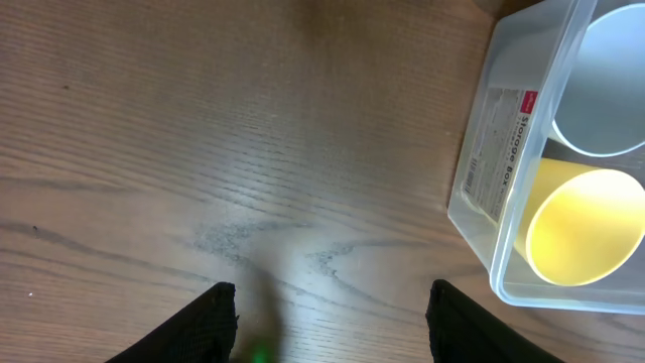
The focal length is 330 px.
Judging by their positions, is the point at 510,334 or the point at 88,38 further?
the point at 88,38

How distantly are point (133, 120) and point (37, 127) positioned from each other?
0.070m

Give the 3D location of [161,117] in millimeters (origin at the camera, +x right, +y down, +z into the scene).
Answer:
(-122, -48, 244)

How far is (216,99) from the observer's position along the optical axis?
0.242m

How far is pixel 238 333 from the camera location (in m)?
0.313

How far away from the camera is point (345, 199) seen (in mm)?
275

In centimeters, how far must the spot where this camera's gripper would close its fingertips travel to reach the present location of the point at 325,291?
22.0

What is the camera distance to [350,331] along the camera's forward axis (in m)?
0.321

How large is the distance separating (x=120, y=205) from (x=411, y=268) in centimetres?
25.6

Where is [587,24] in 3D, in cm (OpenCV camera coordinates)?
(12.2, -7.3, 15.1)

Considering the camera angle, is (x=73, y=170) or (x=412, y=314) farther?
(x=412, y=314)

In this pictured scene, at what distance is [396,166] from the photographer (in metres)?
0.268

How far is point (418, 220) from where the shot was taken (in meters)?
0.285

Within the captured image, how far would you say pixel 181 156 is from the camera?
0.255 meters

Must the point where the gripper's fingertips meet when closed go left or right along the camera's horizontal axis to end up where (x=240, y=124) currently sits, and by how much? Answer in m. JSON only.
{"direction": "left", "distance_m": 0.063}

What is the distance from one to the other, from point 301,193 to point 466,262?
16.7 centimetres

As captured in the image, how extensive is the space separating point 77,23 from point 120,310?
0.238 m

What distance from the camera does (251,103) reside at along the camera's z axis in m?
0.245

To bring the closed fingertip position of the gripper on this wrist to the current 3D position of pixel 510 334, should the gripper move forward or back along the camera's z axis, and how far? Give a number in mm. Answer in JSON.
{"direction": "back", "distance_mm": 32}

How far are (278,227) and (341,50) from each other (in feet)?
0.489

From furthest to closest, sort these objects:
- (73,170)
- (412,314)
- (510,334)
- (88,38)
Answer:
(412,314)
(73,170)
(88,38)
(510,334)

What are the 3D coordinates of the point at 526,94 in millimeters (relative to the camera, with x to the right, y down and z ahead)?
(113, -49, 181)

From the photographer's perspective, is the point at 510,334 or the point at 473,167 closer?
the point at 510,334

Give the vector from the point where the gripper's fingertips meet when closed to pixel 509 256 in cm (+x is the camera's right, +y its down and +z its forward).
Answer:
(11.1, 1.1, 9.9)

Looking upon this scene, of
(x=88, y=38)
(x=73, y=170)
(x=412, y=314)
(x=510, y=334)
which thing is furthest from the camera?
(x=412, y=314)

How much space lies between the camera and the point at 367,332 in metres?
0.323

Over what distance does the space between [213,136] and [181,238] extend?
9.4 cm
